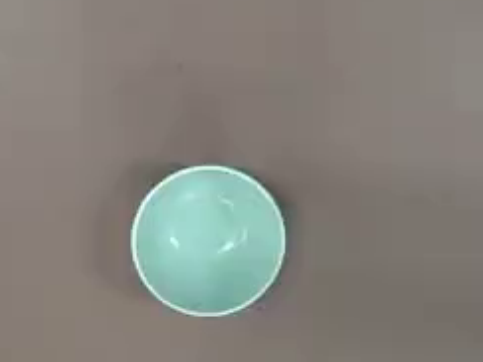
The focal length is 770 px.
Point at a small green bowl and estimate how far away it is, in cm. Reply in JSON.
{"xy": [206, 236], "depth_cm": 64.3}
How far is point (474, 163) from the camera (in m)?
0.65
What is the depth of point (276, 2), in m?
0.63
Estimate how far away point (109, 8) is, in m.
0.64
